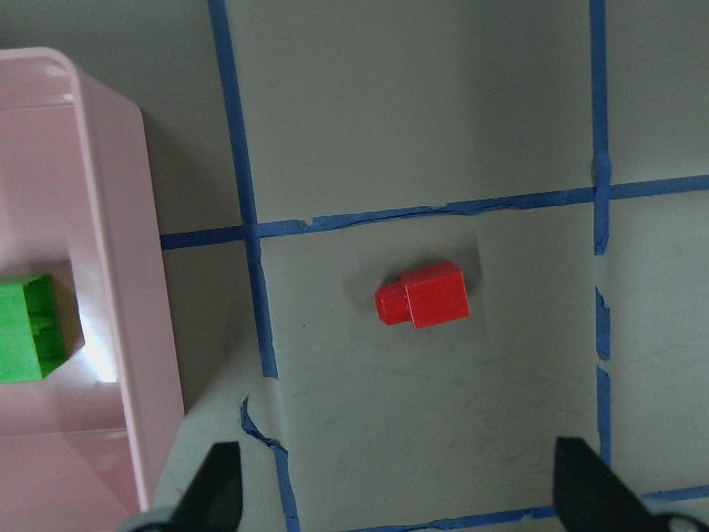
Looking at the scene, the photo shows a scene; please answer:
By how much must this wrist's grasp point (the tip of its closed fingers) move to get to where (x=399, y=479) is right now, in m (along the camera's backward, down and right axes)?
(-0.223, 0.101, 0.020)

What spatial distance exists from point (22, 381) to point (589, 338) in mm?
377

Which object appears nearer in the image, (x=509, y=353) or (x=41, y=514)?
(x=41, y=514)

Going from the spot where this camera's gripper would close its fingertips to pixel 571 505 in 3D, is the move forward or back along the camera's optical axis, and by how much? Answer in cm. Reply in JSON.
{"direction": "back", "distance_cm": 2.7}

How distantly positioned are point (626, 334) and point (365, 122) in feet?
0.780

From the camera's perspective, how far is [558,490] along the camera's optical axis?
0.467ft

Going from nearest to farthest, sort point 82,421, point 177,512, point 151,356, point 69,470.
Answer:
point 177,512
point 151,356
point 69,470
point 82,421

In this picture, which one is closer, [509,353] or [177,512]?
[177,512]

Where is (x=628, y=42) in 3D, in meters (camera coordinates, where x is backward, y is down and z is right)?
(-0.329, -0.143, 0.174)

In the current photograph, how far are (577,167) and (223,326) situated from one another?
10.30 inches

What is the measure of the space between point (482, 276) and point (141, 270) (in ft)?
0.715

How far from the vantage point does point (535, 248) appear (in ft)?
1.157

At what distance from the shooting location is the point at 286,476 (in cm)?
37.8

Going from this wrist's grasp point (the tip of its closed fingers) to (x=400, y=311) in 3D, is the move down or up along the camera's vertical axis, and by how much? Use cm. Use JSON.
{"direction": "up", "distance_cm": 2.8}

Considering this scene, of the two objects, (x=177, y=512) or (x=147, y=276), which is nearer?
(x=177, y=512)

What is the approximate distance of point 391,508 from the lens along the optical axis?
387 millimetres

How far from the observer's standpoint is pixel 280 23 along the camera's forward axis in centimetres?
31.7

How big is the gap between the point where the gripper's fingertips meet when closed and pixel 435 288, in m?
0.172

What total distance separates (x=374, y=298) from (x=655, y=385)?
0.222 meters

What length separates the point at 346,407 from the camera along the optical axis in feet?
1.212

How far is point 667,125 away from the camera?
340 millimetres

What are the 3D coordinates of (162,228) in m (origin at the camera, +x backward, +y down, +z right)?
(-0.338, -0.024, -0.128)

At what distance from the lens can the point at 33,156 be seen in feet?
1.063

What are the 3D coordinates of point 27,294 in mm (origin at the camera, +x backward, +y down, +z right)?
(-312, 17, -200)

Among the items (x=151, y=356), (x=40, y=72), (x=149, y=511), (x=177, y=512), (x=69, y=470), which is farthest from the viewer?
(x=69, y=470)

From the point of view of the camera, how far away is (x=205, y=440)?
36.9cm

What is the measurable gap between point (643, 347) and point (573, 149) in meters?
0.153
